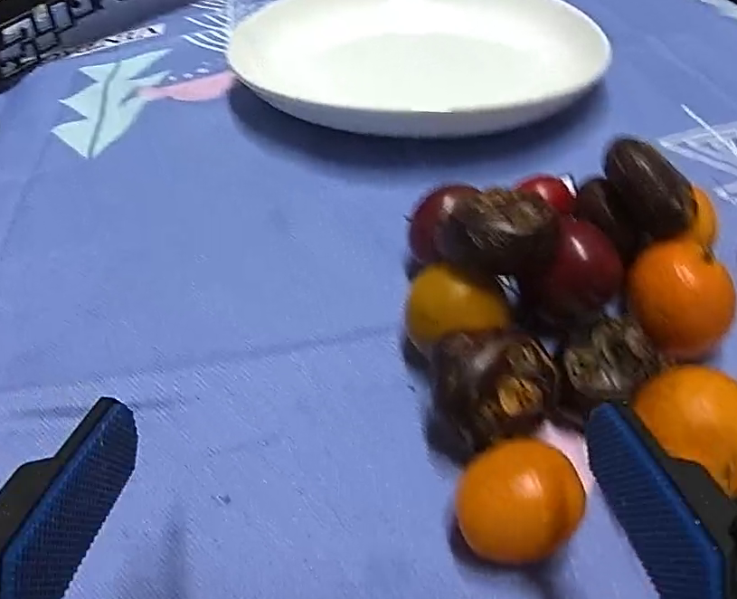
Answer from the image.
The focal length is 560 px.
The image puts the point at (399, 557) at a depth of 15 centimetres.
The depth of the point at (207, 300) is 23 centimetres.
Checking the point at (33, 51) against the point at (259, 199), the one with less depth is the point at (259, 199).
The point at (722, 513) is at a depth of 7 centimetres.
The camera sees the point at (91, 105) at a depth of 37 centimetres.
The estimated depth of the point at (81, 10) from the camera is 44 centimetres.
